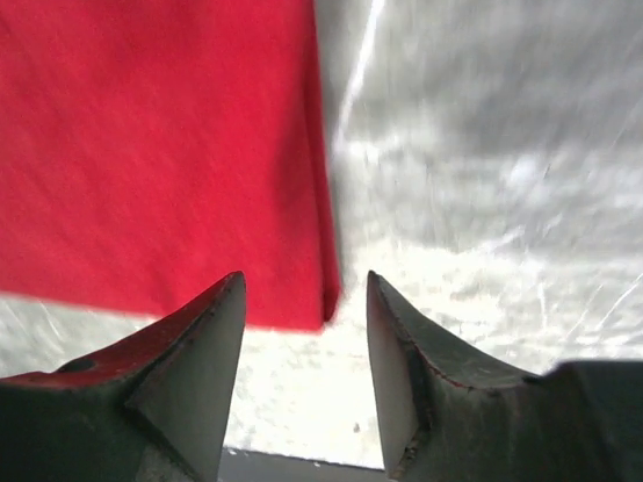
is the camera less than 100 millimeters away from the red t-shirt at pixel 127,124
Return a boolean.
False
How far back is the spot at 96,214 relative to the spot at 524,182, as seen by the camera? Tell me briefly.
34 millimeters.
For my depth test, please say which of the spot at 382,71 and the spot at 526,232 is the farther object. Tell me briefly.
The spot at 526,232 is deeper.
